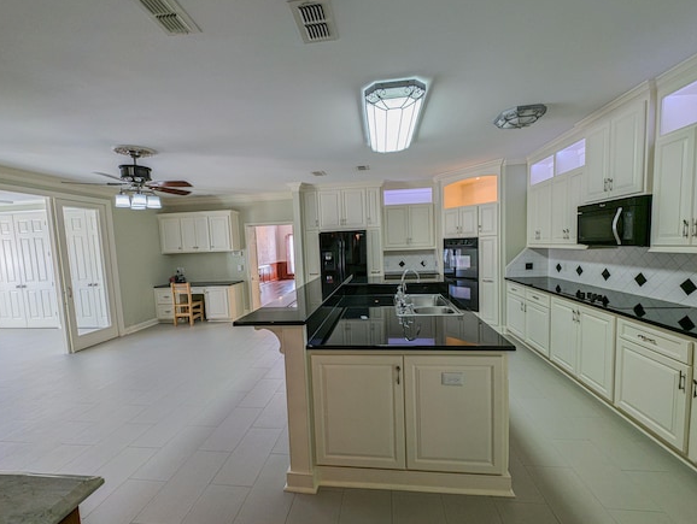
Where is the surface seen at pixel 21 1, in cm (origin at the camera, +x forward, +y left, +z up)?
(133, 139, 111)

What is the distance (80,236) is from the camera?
5343 millimetres

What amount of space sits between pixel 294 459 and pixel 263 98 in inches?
98.0

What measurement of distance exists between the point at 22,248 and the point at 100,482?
7.98m

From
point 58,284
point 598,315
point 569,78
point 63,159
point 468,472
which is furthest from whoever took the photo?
point 58,284

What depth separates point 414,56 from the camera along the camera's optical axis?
1.82 metres

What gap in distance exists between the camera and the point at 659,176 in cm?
227

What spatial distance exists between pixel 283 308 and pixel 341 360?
57 centimetres

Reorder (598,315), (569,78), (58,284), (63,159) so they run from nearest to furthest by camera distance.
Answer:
1. (569,78)
2. (598,315)
3. (63,159)
4. (58,284)

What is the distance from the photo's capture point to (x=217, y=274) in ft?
22.4

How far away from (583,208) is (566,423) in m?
2.00

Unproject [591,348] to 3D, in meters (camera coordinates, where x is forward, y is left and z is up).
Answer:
(2.72, -2.17, -0.77)

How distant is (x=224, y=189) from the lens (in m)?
5.84

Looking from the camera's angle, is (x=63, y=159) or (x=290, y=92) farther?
(x=63, y=159)

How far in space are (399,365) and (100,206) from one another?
5.84 metres

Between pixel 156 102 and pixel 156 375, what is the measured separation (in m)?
3.11

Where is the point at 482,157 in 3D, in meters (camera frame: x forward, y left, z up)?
(4.21, -1.84, 1.44)

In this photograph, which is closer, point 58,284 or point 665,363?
point 665,363

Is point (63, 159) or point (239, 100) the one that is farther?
point (63, 159)

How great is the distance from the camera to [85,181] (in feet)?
15.5

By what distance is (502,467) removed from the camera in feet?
5.92

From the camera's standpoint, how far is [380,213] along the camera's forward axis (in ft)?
17.9

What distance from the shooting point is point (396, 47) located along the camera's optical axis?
68.3 inches
